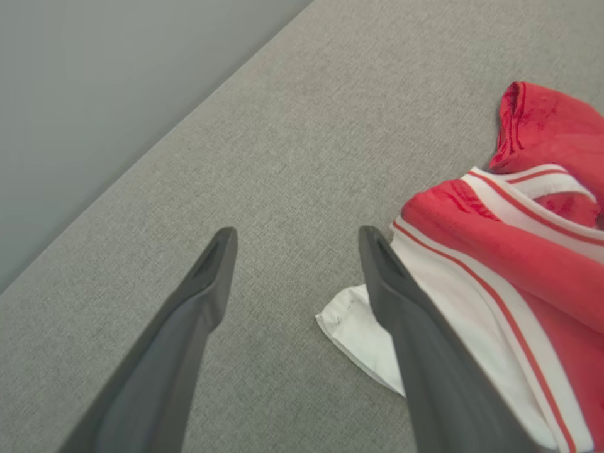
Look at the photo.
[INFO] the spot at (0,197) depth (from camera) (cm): 36
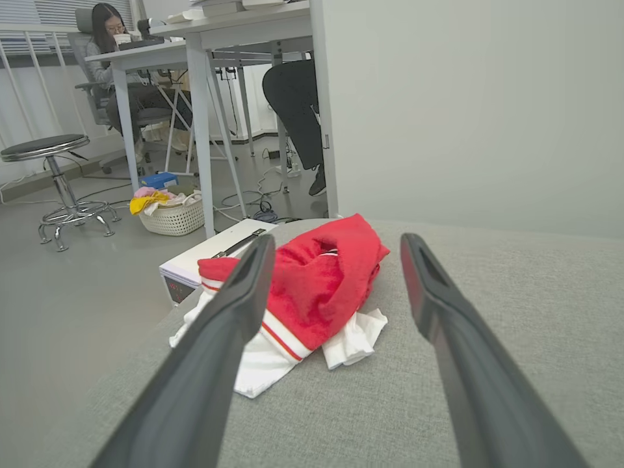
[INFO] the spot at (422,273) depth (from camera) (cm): 9
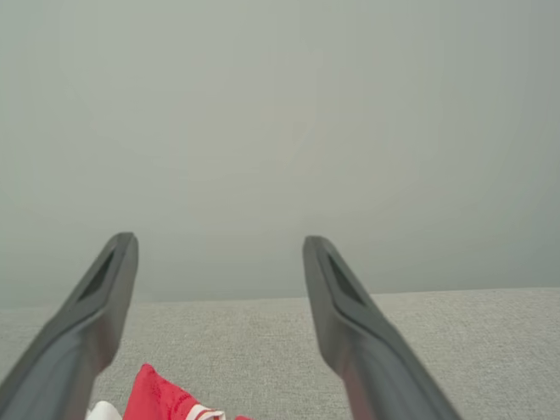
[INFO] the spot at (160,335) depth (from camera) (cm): 41
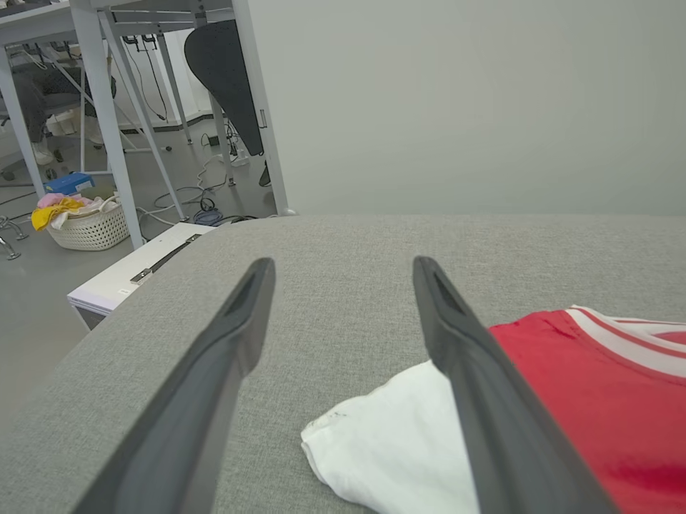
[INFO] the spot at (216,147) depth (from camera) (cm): 232
